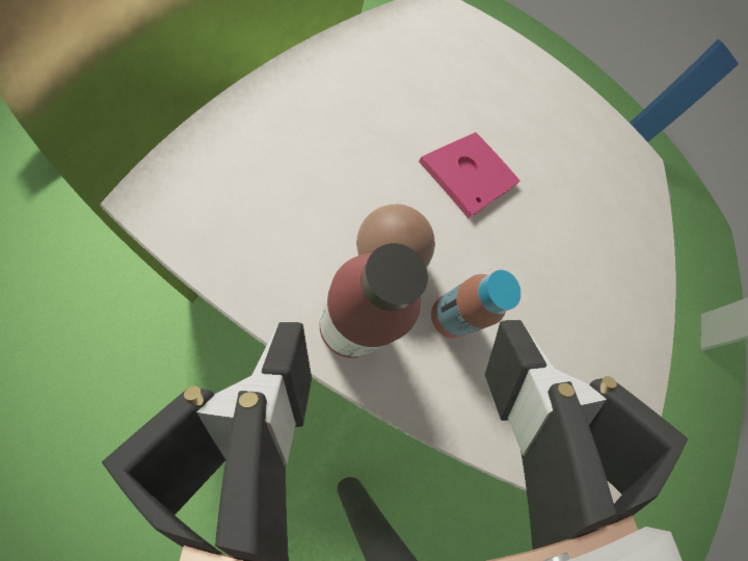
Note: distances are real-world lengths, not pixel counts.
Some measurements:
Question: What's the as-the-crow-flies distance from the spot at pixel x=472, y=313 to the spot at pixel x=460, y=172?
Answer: ~18.9 centimeters

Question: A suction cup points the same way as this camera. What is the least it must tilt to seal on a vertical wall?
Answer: ~68 deg

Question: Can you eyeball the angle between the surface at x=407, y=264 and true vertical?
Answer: ~90 deg

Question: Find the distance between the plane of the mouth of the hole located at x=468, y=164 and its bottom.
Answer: ~0.7 centimeters

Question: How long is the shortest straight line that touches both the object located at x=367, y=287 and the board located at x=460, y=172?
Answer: ~14.8 centimeters

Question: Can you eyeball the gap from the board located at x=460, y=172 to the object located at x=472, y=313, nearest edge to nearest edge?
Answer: ~9.2 centimeters

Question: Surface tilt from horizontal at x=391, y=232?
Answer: ~25 deg

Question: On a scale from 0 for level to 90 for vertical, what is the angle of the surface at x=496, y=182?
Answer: ~0 deg

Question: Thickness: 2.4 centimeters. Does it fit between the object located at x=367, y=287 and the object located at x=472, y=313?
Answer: yes

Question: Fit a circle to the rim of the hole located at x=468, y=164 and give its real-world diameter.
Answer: ~2.7 centimeters

